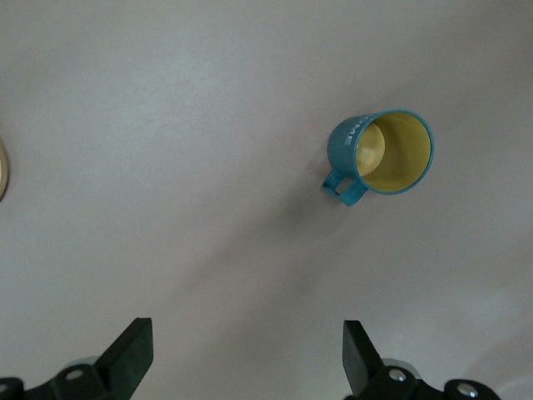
**how much further forward from the gripper tips to the handle at pixel (x=351, y=196)**
~17.4 cm

**If I want the fingers aimed exactly at the cup at pixel (x=381, y=150), how do I shift them without going forward?**
right 15.1 cm, up 10.7 cm

**If I want the fingers aimed exactly at the handle at pixel (x=351, y=196), how do I shift them without going forward?**
right 9.4 cm, up 5.5 cm

